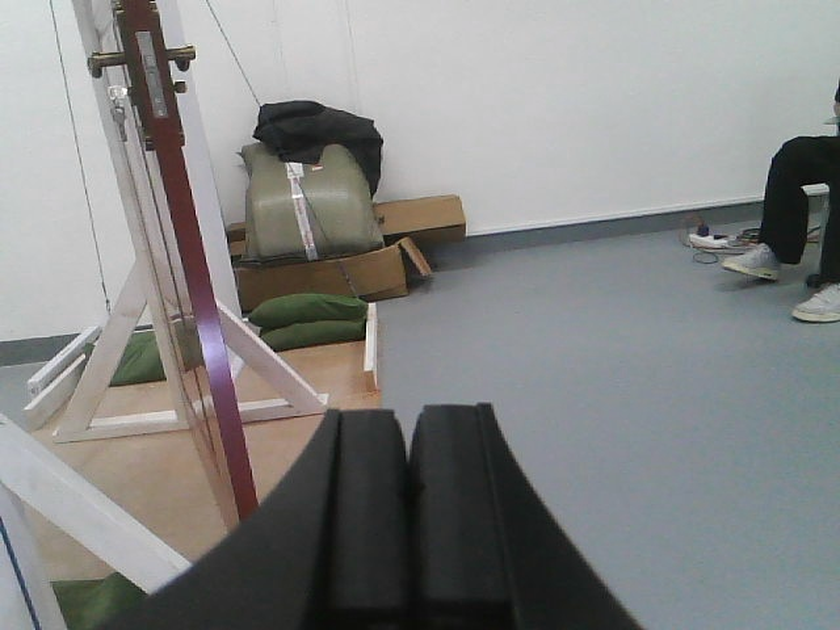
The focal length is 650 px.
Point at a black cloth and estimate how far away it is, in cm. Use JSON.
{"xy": [295, 127], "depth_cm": 307.9}
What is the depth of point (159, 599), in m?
0.075
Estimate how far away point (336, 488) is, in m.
0.097
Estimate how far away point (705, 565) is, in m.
1.331
